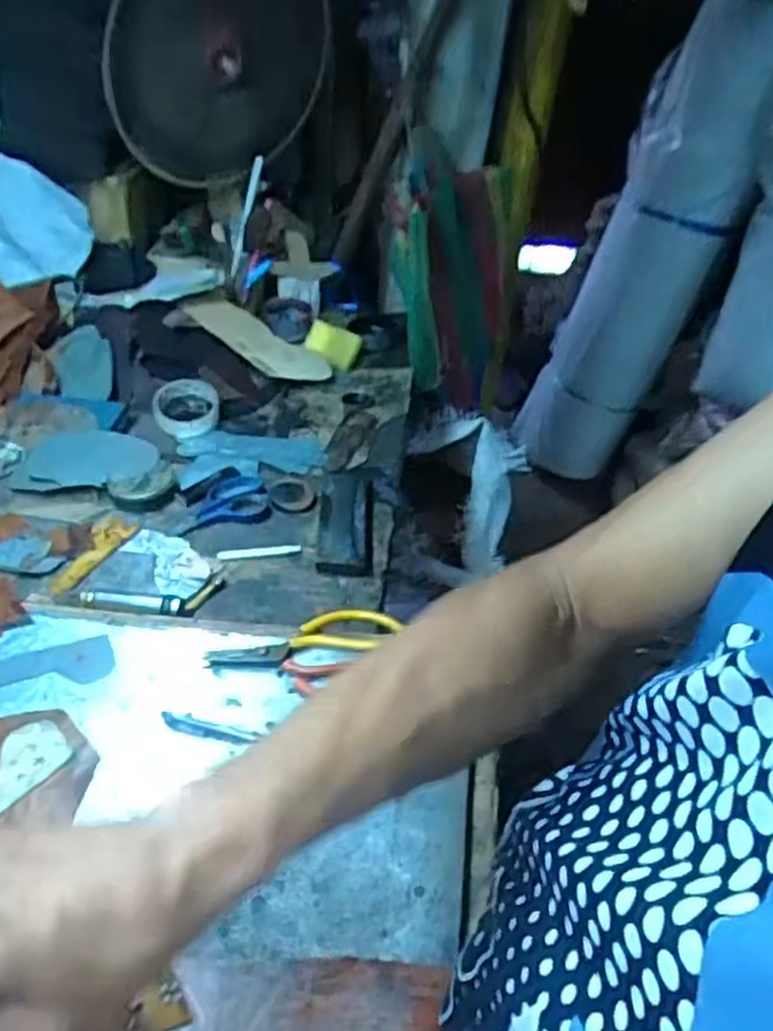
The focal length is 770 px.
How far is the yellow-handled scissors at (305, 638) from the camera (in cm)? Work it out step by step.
Edge pixels: (204, 657), (401, 623)
Actual span parallel to the image plane ≈ 17.5 cm
Span in pixels = √((401 - 204)² + (657 - 623)²) = 200 px
Depth = focal length · actual span / span in pixels = 770 · 17.5 / 200 = 67.4 cm
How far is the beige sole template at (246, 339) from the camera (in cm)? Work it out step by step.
Edge pixels: (188, 300), (319, 381)
Actual span parallel to the image plane ≈ 22.2 cm
Span in pixels = √((319 - 188)² + (381 - 300)²) = 154 px
Depth = focal length · actual span / span in pixels = 770 · 22.2 / 154 = 111.0 cm
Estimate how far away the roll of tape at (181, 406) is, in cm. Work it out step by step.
Edge pixels: (151, 407), (220, 407)
Actual span parallel to the image plane ≈ 9.0 cm
Span in pixels = 220 - 151 = 69 px
Depth = focal length · actual span / span in pixels = 770 · 9.0 / 69 = 100.4 cm
